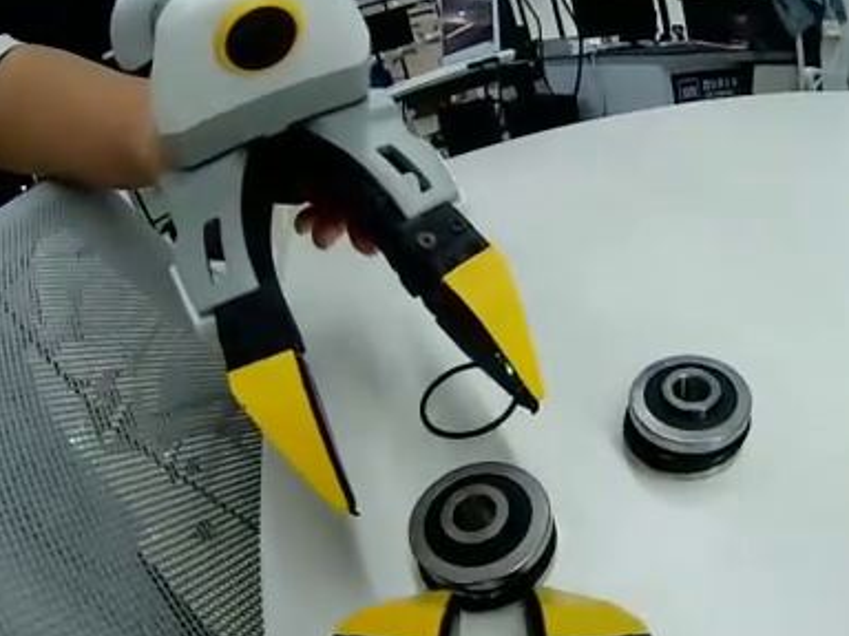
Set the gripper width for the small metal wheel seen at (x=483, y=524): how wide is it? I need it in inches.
1.5 inches.
